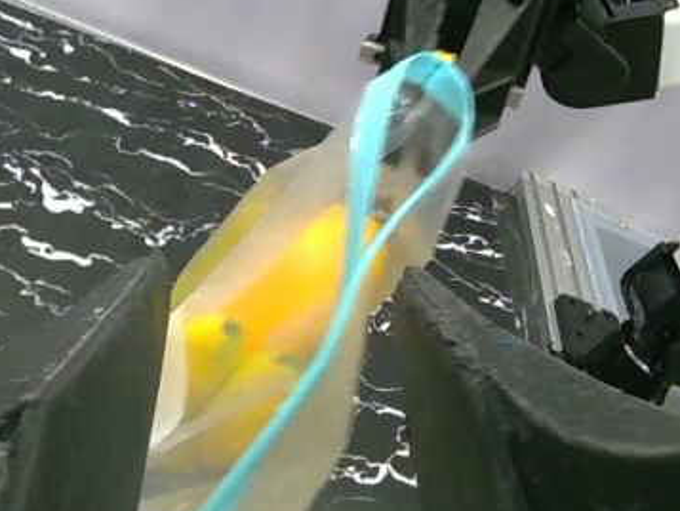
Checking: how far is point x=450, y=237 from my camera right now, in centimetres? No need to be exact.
75
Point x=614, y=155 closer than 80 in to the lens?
yes
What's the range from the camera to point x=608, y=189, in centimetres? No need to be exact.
90
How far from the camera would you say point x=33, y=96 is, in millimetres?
626
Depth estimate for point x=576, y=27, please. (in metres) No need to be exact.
0.34
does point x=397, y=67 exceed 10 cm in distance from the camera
yes
